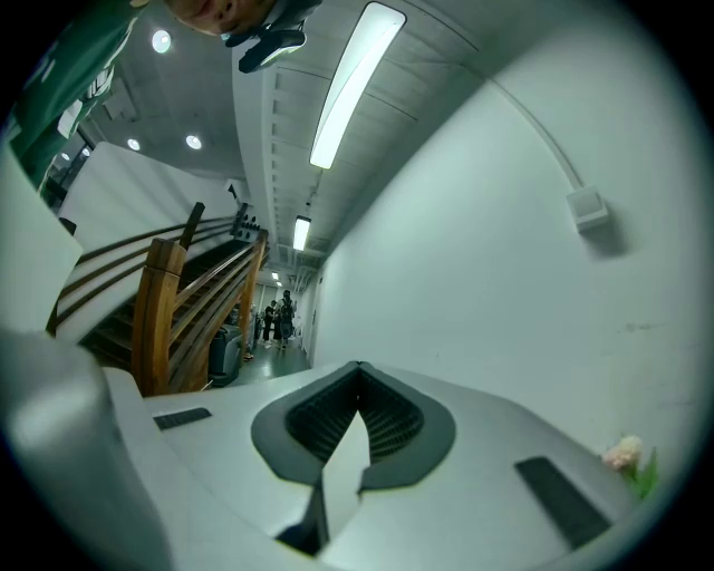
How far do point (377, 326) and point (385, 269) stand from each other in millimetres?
366

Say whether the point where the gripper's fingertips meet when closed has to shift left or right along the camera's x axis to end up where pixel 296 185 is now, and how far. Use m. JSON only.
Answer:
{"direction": "left", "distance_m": 0.771}

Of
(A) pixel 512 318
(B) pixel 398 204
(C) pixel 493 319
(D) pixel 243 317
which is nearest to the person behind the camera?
(A) pixel 512 318

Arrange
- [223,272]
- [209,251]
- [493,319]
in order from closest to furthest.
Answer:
[493,319], [223,272], [209,251]

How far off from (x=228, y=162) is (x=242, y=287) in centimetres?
316.7

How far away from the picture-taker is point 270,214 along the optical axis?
2.258 meters

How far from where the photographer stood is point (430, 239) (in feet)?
2.359

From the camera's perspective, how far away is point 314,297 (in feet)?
12.524

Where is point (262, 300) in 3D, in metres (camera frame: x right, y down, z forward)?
(-2.295, 0.425, 3.704)

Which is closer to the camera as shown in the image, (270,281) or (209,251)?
(209,251)

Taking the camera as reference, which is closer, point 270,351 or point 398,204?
point 398,204

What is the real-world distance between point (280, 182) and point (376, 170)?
1.200 metres

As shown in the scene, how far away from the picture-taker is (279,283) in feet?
12.943

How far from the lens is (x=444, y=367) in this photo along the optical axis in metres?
0.513

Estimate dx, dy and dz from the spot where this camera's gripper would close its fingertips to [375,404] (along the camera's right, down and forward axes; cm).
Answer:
(1.7, 1.6, -2.4)

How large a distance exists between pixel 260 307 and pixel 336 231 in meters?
2.548

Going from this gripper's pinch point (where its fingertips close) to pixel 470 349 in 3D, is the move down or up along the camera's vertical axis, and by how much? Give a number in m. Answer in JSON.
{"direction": "down", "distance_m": 0.155}

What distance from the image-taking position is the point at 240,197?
3.889m

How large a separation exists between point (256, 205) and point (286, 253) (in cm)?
174.2

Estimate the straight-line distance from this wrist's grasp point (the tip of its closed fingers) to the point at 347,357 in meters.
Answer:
1.407

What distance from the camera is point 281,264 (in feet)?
12.434

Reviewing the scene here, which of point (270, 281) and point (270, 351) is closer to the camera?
point (270, 351)

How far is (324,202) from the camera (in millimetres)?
2156

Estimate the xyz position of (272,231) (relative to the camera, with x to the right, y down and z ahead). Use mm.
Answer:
(-1536, -930, 2756)

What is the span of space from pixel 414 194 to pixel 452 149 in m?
0.323

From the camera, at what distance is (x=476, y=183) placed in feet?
1.620

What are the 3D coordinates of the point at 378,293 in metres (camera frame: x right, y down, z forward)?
(0.136, 0.072, 1.089)
